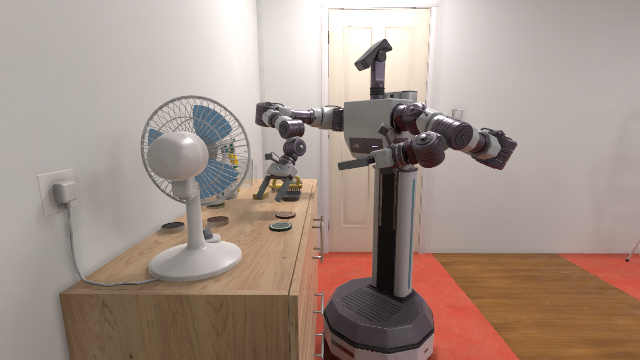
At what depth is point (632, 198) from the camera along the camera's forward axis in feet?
8.641

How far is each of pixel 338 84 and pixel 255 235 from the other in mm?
1861

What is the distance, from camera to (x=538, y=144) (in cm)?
256.9

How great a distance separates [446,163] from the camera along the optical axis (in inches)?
102.84

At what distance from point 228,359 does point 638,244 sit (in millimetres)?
3265

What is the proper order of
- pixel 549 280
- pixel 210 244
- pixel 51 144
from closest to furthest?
pixel 51 144, pixel 210 244, pixel 549 280

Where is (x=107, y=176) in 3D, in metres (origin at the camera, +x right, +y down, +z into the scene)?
(-0.523, -0.009, 0.771)

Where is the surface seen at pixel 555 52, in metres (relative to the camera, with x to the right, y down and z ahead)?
(1.836, -0.994, 2.440)

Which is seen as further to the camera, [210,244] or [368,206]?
[368,206]

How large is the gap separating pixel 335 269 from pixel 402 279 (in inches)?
38.37

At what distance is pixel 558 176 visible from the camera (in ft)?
8.573

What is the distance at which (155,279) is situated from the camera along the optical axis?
67.2cm

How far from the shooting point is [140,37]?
909 mm

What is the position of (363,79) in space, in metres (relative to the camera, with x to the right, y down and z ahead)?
(0.349, -0.806, 2.511)

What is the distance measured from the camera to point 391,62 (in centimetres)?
248.3

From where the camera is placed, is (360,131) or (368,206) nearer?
(360,131)

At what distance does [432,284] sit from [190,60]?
6.699ft

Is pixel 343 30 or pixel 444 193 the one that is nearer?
pixel 343 30

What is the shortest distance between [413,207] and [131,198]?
117.5cm

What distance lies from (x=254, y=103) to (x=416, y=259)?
1.822 metres

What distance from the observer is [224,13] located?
1661 millimetres

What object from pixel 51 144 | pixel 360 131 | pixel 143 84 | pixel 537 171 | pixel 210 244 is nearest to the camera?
pixel 51 144

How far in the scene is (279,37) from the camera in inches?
96.88
